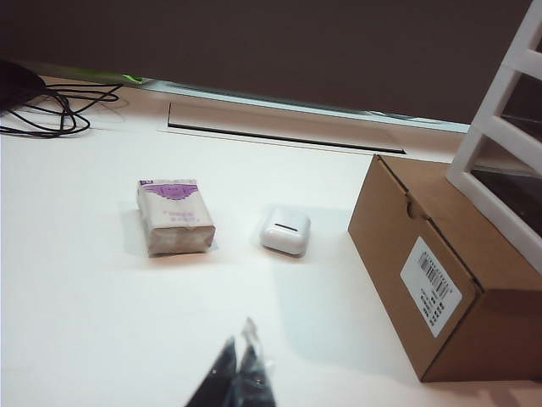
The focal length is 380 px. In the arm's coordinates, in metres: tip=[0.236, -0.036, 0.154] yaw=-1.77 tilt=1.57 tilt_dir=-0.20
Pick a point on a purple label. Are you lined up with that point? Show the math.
Purple label: at (172, 192)
Spot straight below the gripper: below the picture
Gap right in the picture ~ -0.073 m
Gap up in the picture ~ 0.240 m
Picture right, in the arm's axes = (cos(yaw), sin(yaw)) = (cos(-1.77), sin(-1.77)) = (-0.198, -0.980)
Picture up, in the arm's axes = (-sin(yaw), cos(yaw)) = (0.980, -0.198)
Move = gap right * picture right + gap up * picture up = -0.073 * (-0.198, -0.980) + 0.240 * (0.980, -0.198) = (0.250, 0.024) m
New position = tip + move = (0.236, -0.036) + (0.250, 0.024) = (0.486, -0.012) m
Length of the move = sqrt(0.250**2 + 0.024**2) = 0.251 m
Lined up (within 0.02 m)? 0.251 >= 0.02, so no
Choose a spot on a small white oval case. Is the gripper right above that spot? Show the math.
Small white oval case: at (285, 231)
Spot straight below the gripper: below the picture
Gap right in the picture ~ 0.033 m
Gap up in the picture ~ 0.222 m
Picture right, in the arm's axes = (cos(yaw), sin(yaw)) = (cos(-1.77), sin(-1.77)) = (-0.198, -0.980)
Picture up, in the arm's axes = (-sin(yaw), cos(yaw)) = (0.980, -0.198)
Move = gap right * picture right + gap up * picture up = 0.033 * (-0.198, -0.980) + 0.222 * (0.980, -0.198) = (0.211, -0.076) m
New position = tip + move = (0.236, -0.036) + (0.211, -0.076) = (0.447, -0.112) m
Length of the move = sqrt(0.211**2 + (-0.076)**2) = 0.224 m
Lined up (within 0.02 m)? 0.224 >= 0.02, so no
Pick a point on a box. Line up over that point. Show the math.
Box: at (440, 281)
Spot straight below the gripper: below the picture
Gap right in the picture ~ 0.127 m
Gap up in the picture ~ 0.133 m
Picture right, in the arm's axes = (cos(yaw), sin(yaw)) = (cos(-1.77), sin(-1.77)) = (-0.198, -0.980)
Picture up, in the arm's axes = (-sin(yaw), cos(yaw)) = (0.980, -0.198)
Move = gap right * picture right + gap up * picture up = 0.127 * (-0.198, -0.980) + 0.133 * (0.980, -0.198) = (0.105, -0.151) m
New position = tip + move = (0.236, -0.036) + (0.105, -0.151) = (0.341, -0.187) m
Length of the move = sqrt(0.105**2 + (-0.151)**2) = 0.184 m
Already lined up (within 0.02 m)? 0.184 >= 0.02, so no
